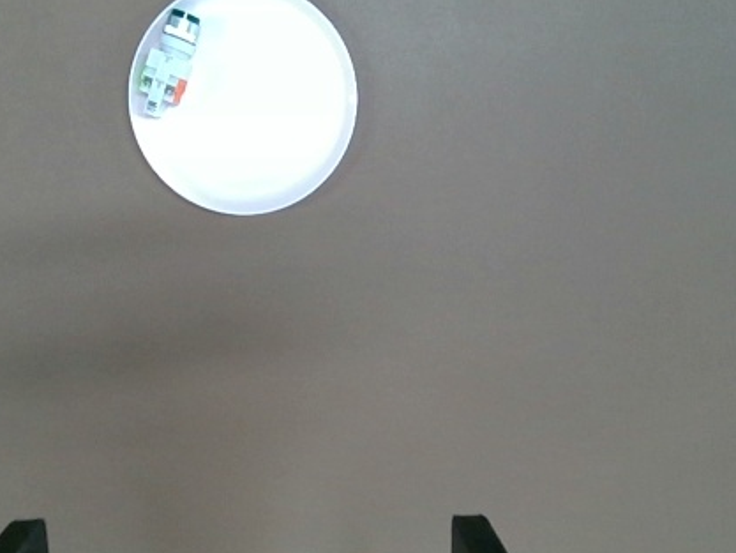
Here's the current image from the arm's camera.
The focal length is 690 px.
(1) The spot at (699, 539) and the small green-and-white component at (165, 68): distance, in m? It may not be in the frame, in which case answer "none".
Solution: 0.674 meters
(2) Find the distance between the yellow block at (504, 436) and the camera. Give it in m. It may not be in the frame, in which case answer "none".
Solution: none
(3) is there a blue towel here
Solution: Nope
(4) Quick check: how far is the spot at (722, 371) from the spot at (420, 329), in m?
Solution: 0.289 meters
